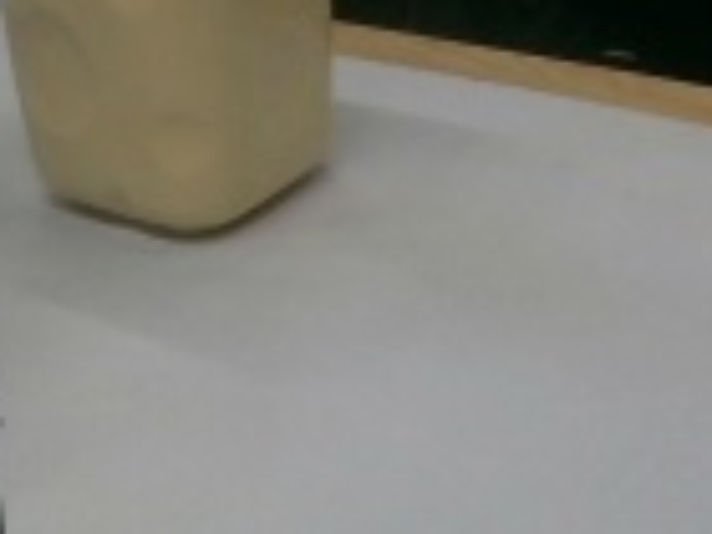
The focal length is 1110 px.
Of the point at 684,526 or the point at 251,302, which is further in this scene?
the point at 251,302

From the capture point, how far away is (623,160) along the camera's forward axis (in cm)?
40.3

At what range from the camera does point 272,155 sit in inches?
14.08

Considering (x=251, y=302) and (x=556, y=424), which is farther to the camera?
(x=251, y=302)

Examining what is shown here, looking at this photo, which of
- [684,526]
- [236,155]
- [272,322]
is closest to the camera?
[684,526]

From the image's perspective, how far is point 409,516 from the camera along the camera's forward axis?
0.782ft

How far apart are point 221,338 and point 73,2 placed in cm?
10.6

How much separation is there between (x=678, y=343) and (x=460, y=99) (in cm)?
19.2

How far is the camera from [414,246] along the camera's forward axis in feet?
1.138

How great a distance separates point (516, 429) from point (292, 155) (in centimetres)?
14.2

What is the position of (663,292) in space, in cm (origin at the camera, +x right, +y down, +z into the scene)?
(8.9, 0.8, 32.0)

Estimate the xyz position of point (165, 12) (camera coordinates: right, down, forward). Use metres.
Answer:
(-0.052, -0.069, 0.313)

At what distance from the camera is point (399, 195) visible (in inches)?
15.01

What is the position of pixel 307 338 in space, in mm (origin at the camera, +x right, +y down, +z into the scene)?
(-13, 20, 303)

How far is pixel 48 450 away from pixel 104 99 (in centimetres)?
11.9

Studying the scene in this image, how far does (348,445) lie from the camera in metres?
0.260

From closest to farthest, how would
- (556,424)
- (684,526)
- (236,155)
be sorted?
(684,526), (556,424), (236,155)

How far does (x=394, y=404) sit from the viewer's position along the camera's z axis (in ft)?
0.902

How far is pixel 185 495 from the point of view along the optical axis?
0.246 metres

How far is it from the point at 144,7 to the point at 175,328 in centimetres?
8.8

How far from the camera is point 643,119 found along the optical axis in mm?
435

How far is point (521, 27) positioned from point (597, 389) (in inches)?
68.77

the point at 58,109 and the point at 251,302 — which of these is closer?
the point at 251,302
